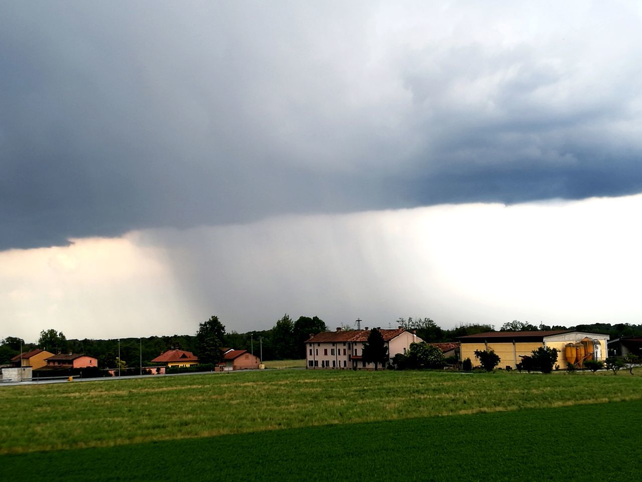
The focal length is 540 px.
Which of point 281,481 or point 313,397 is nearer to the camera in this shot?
point 281,481

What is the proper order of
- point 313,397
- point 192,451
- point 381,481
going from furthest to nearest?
point 313,397 → point 192,451 → point 381,481

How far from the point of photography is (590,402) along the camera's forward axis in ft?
124

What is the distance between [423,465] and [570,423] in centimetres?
1285

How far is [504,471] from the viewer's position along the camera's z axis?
19375 mm

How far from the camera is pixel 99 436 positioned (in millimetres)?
26875

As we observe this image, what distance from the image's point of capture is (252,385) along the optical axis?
5694 cm

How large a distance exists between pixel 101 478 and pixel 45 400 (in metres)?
33.0

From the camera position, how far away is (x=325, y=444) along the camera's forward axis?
80.0ft

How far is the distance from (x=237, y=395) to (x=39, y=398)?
735 inches

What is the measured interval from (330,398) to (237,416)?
1097cm

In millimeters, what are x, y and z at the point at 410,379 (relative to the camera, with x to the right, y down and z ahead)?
(9902, 15425, 60406)

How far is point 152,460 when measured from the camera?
21.6 meters

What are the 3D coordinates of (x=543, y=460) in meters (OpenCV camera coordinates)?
(8.62, 8.47, 21.00)

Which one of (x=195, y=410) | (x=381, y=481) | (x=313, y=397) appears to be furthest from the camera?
(x=313, y=397)

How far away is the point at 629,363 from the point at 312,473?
3004 inches

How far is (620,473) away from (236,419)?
20.0 meters

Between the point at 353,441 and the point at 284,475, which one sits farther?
the point at 353,441

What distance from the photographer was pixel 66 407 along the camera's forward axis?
1570 inches

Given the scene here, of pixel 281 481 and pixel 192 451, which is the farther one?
pixel 192 451

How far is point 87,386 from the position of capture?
6581 cm

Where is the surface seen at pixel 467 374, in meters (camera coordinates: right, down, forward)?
(18.63, 16.96, 69.19)

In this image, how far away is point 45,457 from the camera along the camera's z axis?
22.8m
